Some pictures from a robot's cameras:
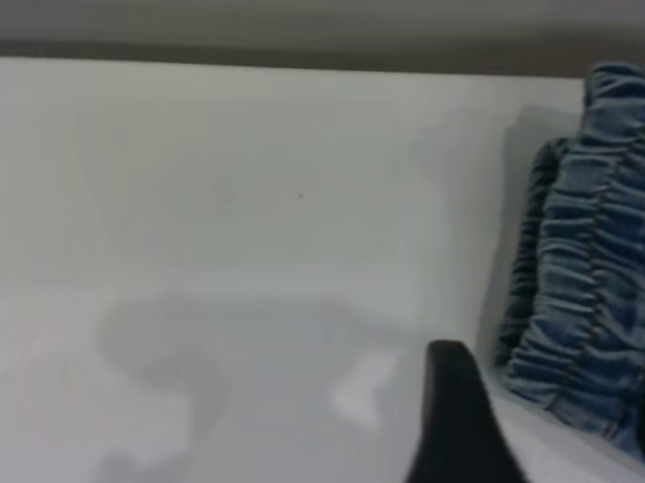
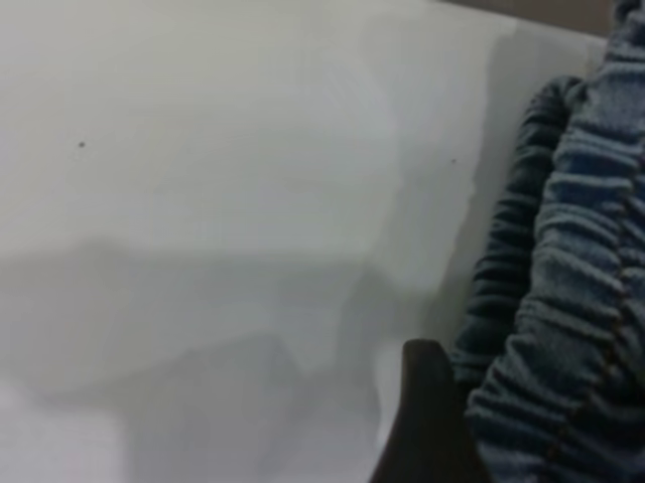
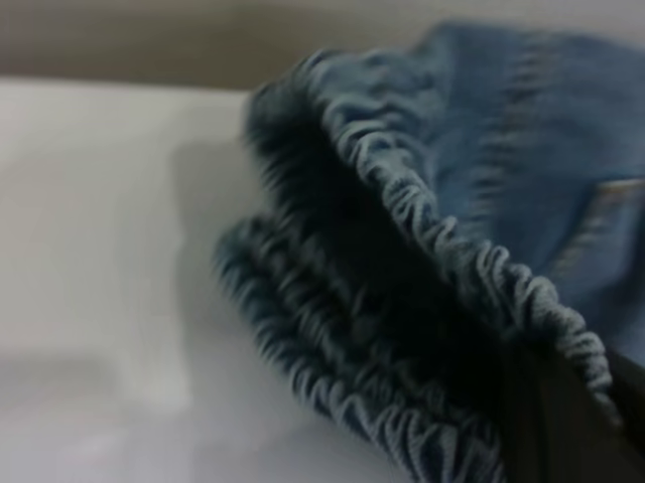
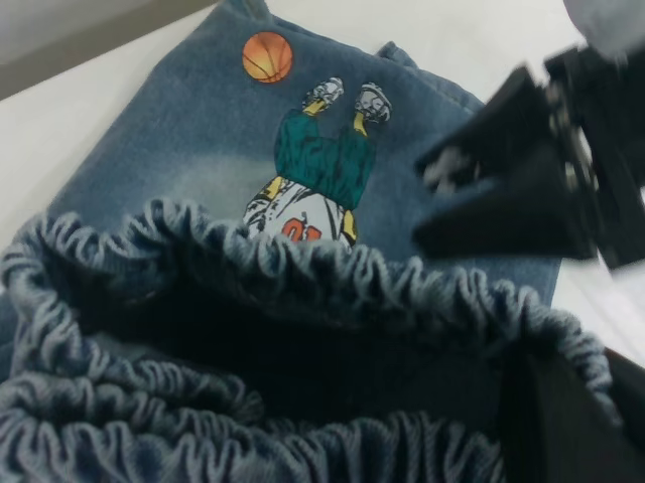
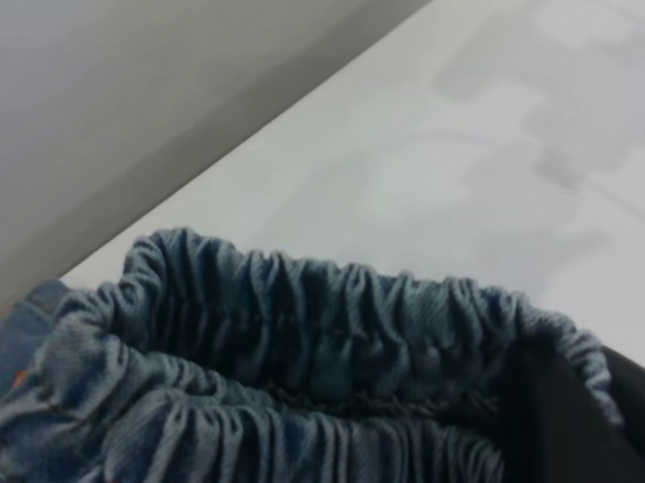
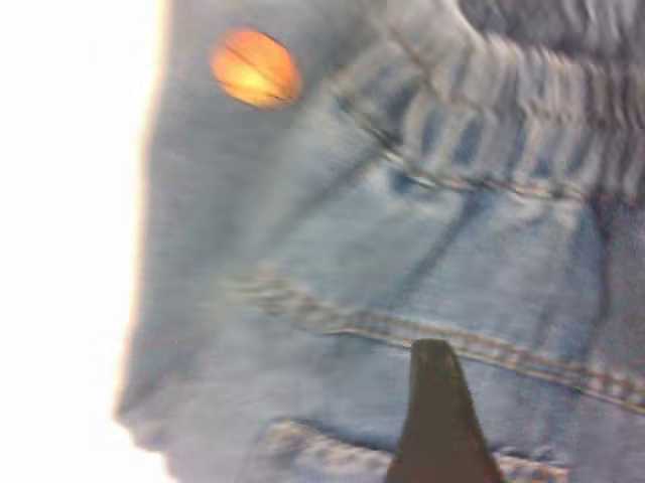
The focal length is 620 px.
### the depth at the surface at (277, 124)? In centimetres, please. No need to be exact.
26 cm.

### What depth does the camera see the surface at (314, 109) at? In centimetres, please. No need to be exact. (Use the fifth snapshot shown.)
36 cm.

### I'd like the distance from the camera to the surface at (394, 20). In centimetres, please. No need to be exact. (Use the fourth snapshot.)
45 cm.

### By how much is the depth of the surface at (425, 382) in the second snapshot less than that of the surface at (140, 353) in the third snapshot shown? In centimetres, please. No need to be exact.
6 cm.

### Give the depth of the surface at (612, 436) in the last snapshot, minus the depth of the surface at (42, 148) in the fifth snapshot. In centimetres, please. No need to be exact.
-7 cm.

